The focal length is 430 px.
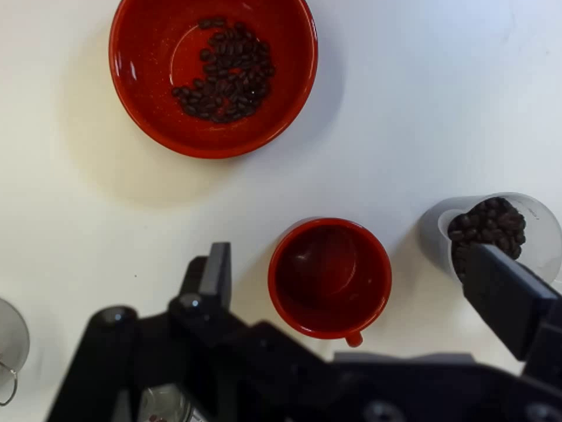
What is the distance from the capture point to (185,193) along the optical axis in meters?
0.396

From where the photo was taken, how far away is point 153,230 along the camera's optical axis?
0.398m

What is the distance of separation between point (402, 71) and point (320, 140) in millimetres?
96

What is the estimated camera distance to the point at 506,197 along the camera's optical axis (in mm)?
330

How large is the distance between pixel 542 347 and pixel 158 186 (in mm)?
349

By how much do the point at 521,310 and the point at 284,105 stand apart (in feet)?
0.862

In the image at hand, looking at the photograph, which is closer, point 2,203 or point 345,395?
point 345,395

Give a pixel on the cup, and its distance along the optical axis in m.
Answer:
(330, 282), 0.399 m

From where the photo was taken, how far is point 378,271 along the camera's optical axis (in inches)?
13.12

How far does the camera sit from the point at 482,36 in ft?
1.278

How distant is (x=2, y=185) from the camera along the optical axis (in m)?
0.394

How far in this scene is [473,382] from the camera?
0.092m

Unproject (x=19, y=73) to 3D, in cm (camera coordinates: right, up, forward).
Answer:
(-24.0, 12.6, 38.7)

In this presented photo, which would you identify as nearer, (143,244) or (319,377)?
(319,377)

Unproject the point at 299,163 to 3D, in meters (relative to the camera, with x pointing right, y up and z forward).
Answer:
(0.017, 0.043, 0.395)

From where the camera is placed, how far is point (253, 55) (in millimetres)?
378

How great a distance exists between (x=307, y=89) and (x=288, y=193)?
10.2cm

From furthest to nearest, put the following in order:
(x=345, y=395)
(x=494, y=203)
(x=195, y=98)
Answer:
(x=195, y=98), (x=494, y=203), (x=345, y=395)
